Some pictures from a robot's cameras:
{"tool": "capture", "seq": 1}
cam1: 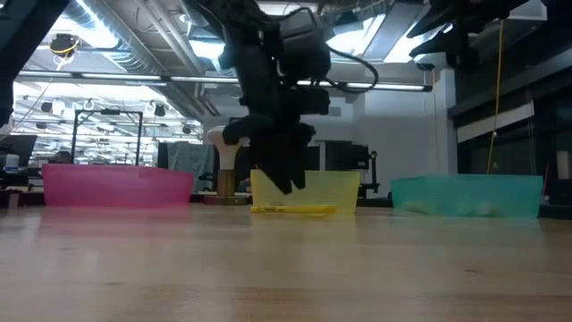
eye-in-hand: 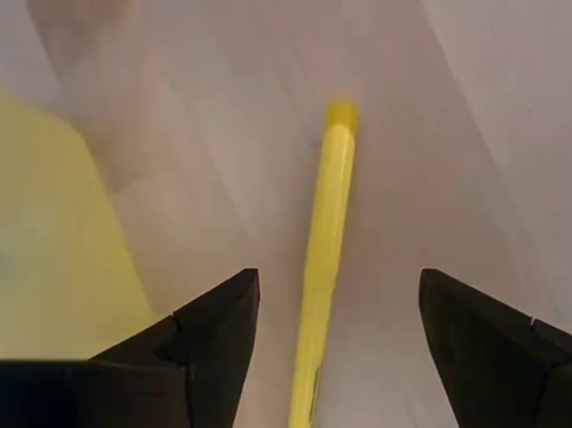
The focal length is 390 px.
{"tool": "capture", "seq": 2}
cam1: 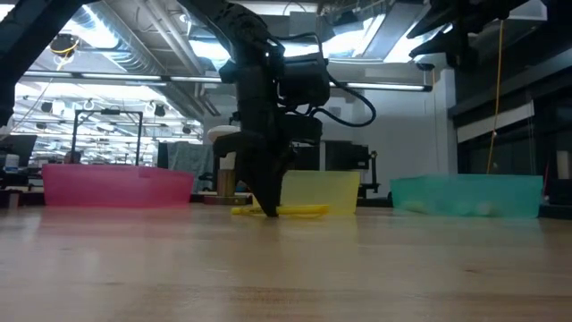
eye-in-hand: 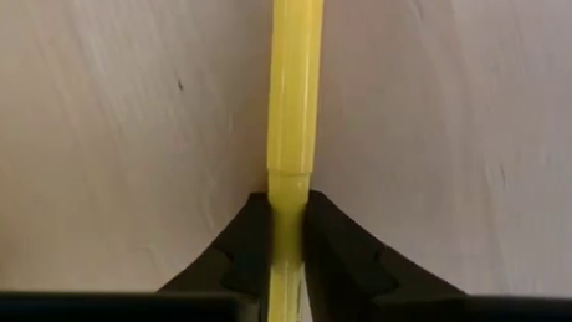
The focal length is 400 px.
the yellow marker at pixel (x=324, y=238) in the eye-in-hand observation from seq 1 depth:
13.3 centimetres
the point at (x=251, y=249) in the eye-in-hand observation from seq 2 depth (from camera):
7.2 centimetres
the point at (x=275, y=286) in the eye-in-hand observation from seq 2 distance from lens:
9.0 centimetres
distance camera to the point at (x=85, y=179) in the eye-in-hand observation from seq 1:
16.3 centimetres
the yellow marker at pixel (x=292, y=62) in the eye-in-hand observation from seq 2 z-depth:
8.8 centimetres
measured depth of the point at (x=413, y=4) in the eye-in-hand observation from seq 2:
9.1 centimetres
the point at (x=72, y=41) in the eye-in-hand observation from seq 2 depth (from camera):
8.3 centimetres
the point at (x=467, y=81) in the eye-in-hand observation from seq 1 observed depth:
13.2 centimetres
